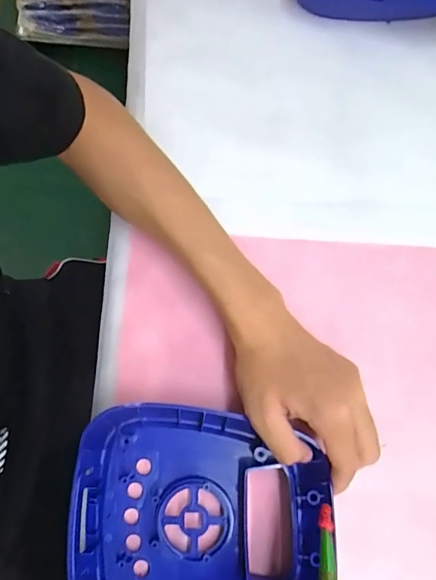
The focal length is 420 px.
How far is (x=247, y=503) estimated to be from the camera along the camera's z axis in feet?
1.004

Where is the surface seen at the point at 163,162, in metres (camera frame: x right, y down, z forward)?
(-0.044, -0.099, 0.324)

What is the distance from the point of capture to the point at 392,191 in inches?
14.85

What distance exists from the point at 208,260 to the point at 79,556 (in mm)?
232

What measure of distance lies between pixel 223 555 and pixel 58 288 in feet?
1.152

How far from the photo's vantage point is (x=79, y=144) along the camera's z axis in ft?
1.032

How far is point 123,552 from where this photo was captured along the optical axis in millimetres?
307

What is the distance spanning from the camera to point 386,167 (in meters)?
0.380

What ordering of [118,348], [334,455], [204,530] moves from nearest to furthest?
1. [334,455]
2. [204,530]
3. [118,348]

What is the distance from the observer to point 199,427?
328 millimetres

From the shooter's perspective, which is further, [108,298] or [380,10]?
[380,10]

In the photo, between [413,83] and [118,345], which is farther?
[413,83]

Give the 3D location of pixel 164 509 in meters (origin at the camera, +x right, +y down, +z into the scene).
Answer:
(-0.041, 0.163, 0.306)

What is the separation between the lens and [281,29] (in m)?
0.400

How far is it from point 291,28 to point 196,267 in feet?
0.873

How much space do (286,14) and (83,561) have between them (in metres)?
0.505

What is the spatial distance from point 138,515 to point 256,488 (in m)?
0.092

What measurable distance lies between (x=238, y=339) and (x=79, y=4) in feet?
3.831

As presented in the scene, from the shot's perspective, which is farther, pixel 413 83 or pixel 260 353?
pixel 413 83

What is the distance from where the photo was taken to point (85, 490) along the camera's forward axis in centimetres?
30.1

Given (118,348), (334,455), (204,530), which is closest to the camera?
(334,455)

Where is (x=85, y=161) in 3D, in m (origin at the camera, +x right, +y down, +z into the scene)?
(-0.105, -0.100, 0.320)

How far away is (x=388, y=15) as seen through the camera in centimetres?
41.5
